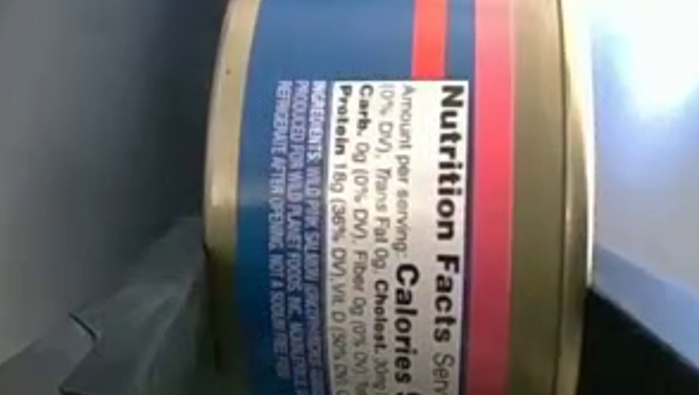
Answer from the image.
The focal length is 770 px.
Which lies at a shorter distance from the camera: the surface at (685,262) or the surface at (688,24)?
The surface at (685,262)
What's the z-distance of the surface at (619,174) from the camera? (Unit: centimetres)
31.1 centimeters
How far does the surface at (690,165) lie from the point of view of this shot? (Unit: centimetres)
34.2 centimeters
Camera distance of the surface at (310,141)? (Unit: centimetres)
9.0 centimeters
